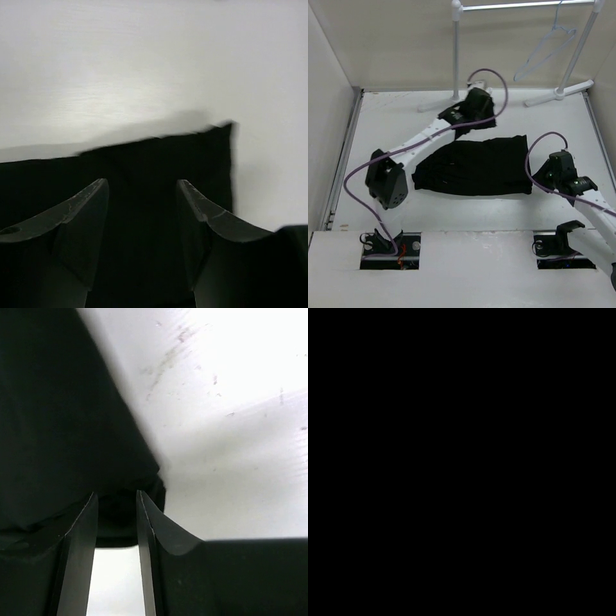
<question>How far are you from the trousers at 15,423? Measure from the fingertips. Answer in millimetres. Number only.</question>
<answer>134</answer>
